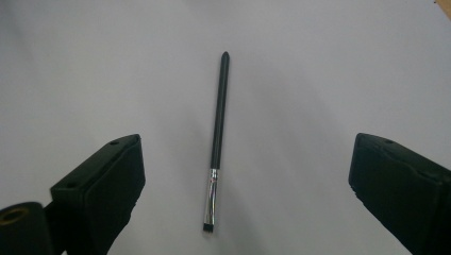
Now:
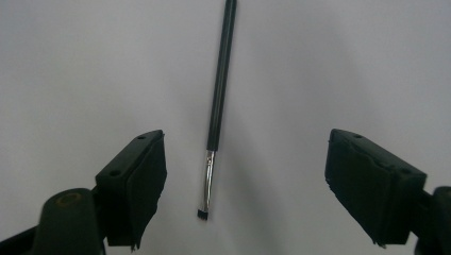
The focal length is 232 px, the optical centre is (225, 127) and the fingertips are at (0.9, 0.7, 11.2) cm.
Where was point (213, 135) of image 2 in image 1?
[216, 155]
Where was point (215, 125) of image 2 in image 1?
[217, 146]
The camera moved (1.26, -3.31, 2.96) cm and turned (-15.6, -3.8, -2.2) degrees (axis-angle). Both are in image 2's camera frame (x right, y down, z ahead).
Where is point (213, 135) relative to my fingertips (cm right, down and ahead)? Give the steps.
Same point in image 1: (216, 155)
Lens distortion: small
Corrected for the turn = (216, 155) rotated by (15.6, 3.8, 2.2) degrees = (232, 91)
Disparity in y = 91 - 135 = -44 px
Pixels from centre = 91 - 127 = -36 px
Depth = (focal length · move down - pixels from centre · move ahead) / disparity = (232 · (-3.31) - (-36) · 2.96) / (-44) = (-767.92 - (-106.56)) / (-44) = -661.36 / (-44) = 15.0 cm
Right of the camera = (x - centre x) · depth / focal length = (213 - 225) · 15.0 / 232 = -0.8 cm
Down from the camera = (y - centre y) · depth / focal length = (135 - 127) · 15.0 / 232 = 0.5 cm
Offset = (right, down, depth) - fingertips = (-0.8, 0.5, 15.0) - (0.9, 0.7, 11.2) = (-1.7, -0.2, 3.8) cm
Would the fingertips close on that exact spot? no
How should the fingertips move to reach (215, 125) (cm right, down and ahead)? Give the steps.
Same point in image 1: (217, 146)
Lens distortion: small
Corrected for the turn = (217, 146) rotated by (15.6, 3.8, 2.2) degrees = (233, 82)
Disparity in y = 82 - 125 = -43 px
Pixels from centre = 82 - 127 = -45 px
Depth = (focal length · move down - pixels from centre · move ahead) / disparity = (232 · (-3.31) - (-45) · 2.96) / (-43) = (-767.92 - (-133.2)) / (-43) = -634.72 / (-43) = 14.8 cm
Right of the camera = (x - centre x) · depth / focal length = (215 - 225) · 14.8 / 232 = -0.6 cm
Down from the camera = (y - centre y) · depth / focal length = (125 - 127) · 14.8 / 232 = -0.1 cm
Offset = (right, down, depth) - fingertips = (-0.6, -0.1, 14.8) - (0.9, 0.7, 11.2) = (-1.5, -0.8, 3.6) cm
Would the fingertips close on that exact spot? no
